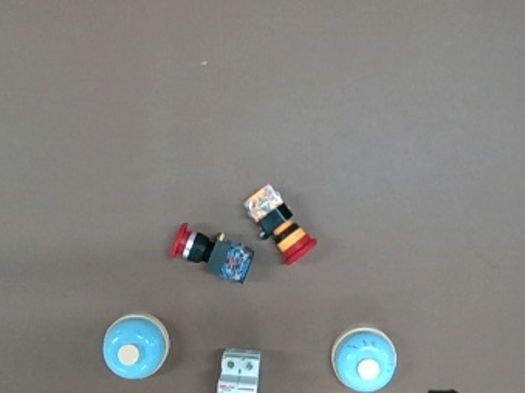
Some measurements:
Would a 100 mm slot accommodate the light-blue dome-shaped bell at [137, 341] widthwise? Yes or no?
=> yes
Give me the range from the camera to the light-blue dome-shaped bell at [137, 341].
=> approximately 569 mm
